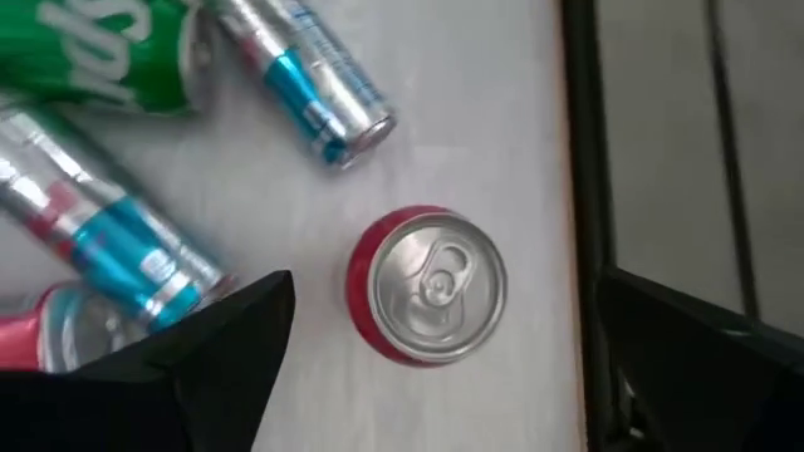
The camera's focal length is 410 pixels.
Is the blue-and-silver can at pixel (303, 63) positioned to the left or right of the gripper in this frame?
left
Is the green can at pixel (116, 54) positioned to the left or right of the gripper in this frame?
left
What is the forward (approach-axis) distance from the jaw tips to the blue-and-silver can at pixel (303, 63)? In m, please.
about 0.148 metres
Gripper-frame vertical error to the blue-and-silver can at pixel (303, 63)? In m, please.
up: 0.061 metres
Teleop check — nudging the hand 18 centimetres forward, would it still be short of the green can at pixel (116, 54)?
no
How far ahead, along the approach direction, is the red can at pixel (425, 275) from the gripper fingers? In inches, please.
about 1.7 inches
